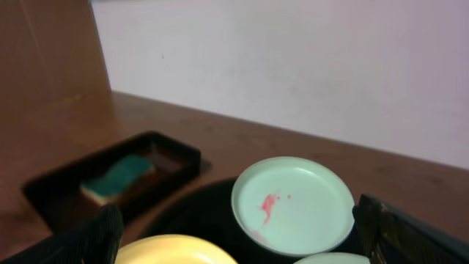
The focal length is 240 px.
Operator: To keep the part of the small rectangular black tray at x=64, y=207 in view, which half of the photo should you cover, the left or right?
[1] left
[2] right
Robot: 2
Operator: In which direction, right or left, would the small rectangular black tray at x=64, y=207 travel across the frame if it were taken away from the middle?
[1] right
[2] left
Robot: 2
